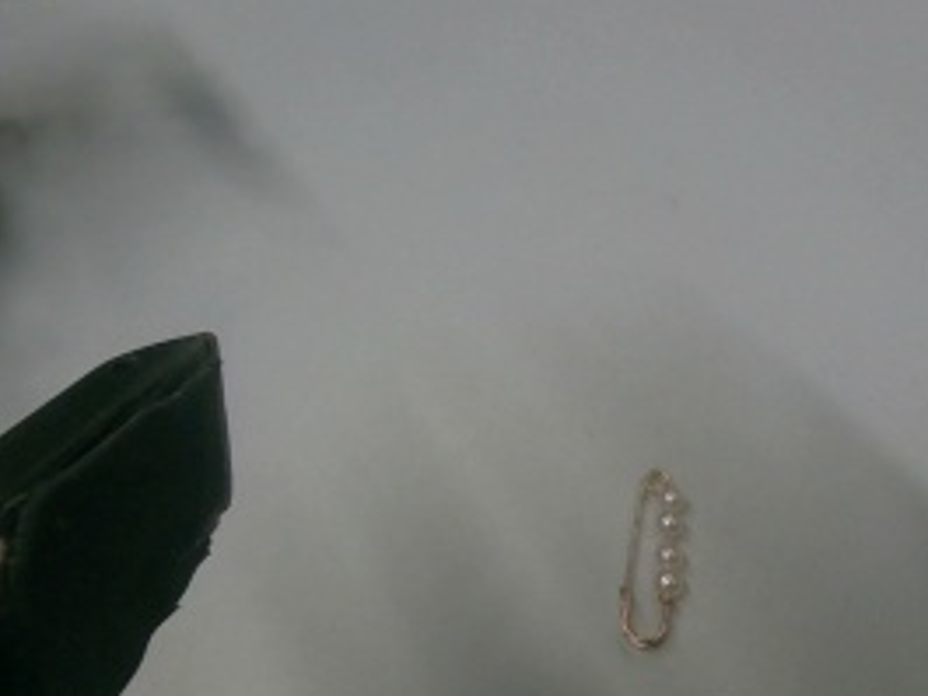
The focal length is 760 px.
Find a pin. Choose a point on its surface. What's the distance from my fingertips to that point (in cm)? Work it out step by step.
Where the fingertips would meet: pixel (577, 365), depth: about 11.2 cm
Pin: pixel (653, 582), depth: about 15.3 cm
Ahead = object depth - fingertip depth = 15.3 - 11.2 = 4.1 cm
Right of the fingertips: about 1.9 cm
Down from the fingertips: about 4.6 cm
Distance = sqrt(ahead^2 + right^2 + down^2) = sqrt(4.1^2 + 1.9^2 + 4.6^2) = 6.4 cm
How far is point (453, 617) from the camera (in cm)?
15.2
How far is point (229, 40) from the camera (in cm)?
31.8
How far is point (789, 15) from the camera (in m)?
0.293
